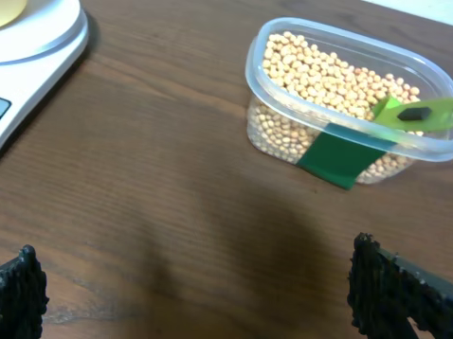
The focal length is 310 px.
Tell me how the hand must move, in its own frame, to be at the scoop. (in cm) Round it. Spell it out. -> Right thirteen centimetres, up three centimetres, forward nine centimetres.
